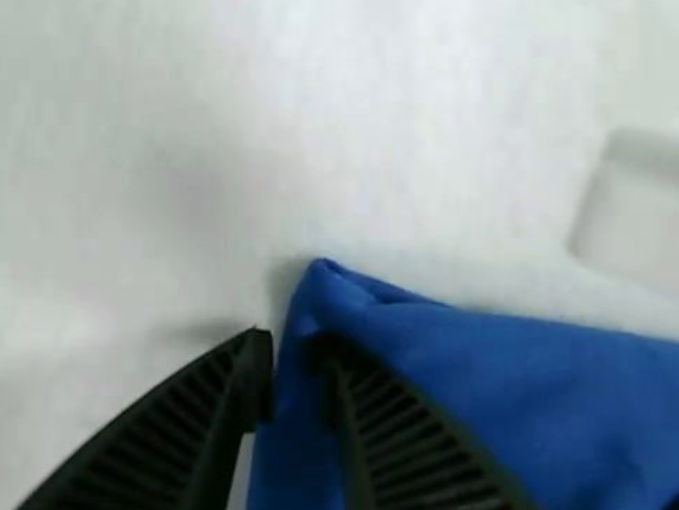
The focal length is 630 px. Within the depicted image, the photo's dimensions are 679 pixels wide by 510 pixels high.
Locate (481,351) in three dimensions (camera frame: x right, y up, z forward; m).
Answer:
(0.029, -0.020, 0.131)

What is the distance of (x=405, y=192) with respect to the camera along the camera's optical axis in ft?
0.407

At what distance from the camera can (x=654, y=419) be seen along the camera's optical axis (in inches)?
5.49

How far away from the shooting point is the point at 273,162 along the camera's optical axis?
12.0 centimetres

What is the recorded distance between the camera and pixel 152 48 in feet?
0.369

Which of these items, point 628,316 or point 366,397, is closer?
point 366,397

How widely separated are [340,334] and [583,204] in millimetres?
54

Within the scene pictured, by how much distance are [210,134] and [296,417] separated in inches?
2.34

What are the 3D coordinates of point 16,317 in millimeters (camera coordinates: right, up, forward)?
(-63, -12, 120)

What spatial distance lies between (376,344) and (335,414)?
18 mm

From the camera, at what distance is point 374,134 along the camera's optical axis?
0.121 meters

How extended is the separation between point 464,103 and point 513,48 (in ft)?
0.043

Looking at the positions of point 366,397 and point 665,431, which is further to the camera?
point 665,431

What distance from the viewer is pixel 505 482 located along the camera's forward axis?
0.089 meters

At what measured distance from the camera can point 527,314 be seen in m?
0.133

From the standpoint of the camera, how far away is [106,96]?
113 millimetres
